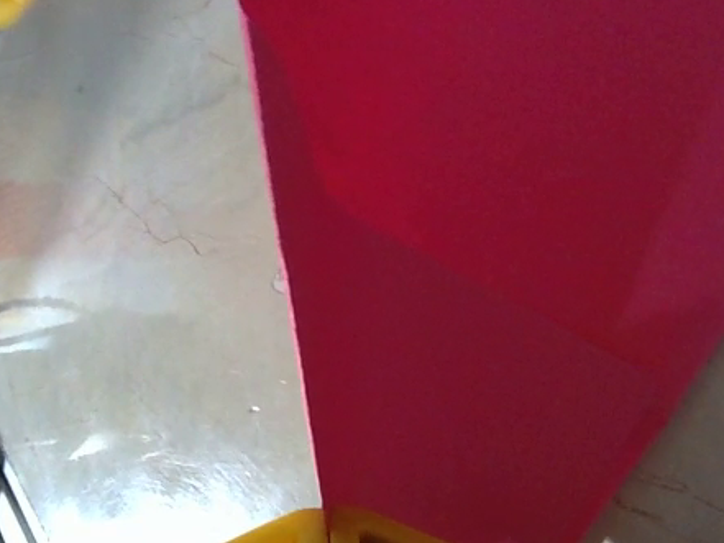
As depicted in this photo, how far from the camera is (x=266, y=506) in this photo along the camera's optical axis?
0.155 metres

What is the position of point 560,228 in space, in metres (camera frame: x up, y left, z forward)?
(0.007, -0.031, 0.103)

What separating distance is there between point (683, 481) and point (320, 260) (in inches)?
3.13

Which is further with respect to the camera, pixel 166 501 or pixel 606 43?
pixel 166 501

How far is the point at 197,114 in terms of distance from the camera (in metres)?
0.179

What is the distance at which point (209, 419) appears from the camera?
0.173 meters

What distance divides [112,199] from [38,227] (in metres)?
0.070

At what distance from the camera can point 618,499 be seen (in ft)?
0.321

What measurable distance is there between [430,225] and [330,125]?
0.037 m

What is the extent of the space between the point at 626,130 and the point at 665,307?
26 mm

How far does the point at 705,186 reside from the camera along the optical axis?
0.090m

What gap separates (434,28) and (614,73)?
0.037 m

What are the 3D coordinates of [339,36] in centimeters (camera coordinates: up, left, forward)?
(5.0, 0.5, 14.0)

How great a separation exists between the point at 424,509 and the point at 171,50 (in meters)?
0.147

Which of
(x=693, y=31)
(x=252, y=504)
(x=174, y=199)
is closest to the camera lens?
(x=693, y=31)

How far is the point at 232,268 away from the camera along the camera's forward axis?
0.167 meters

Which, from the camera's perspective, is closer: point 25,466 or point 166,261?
point 166,261

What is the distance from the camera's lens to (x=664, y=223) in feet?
0.306

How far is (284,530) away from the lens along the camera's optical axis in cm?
8.1

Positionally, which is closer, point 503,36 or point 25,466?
point 503,36

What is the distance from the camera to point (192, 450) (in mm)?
178

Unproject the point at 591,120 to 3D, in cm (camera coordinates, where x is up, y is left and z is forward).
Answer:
(2.3, -3.5, 10.1)

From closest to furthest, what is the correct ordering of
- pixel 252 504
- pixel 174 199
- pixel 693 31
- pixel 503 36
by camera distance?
pixel 693 31 < pixel 503 36 < pixel 252 504 < pixel 174 199
